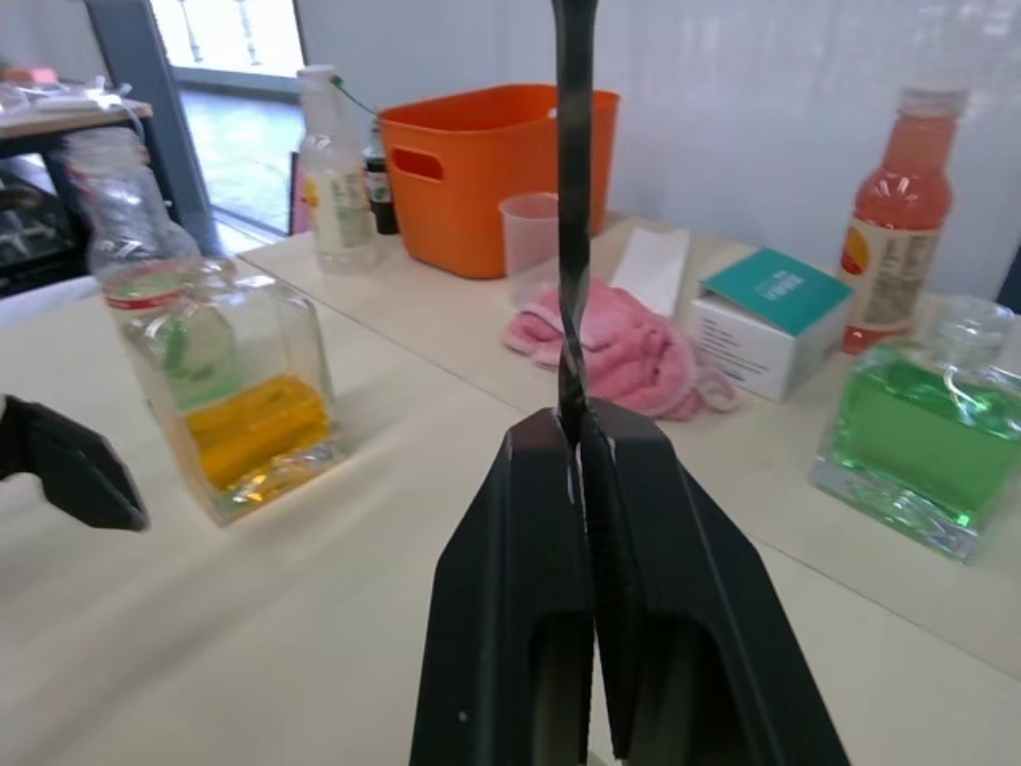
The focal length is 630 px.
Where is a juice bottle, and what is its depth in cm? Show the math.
Position in the image: (902, 203)
Edges: (852, 354), (941, 89)
Size in the image = sqrt((941 - 852)^2 + (354 - 89)^2) = 280 px
True size: about 19.1 cm
Depth = focal length * true size / size in the image = 630 * 19.1 / 280 = 43.0 cm
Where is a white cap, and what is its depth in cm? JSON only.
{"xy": [919, 99], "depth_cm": 41.5}
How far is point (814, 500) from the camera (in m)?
0.367
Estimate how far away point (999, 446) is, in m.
0.301
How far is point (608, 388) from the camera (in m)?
0.436
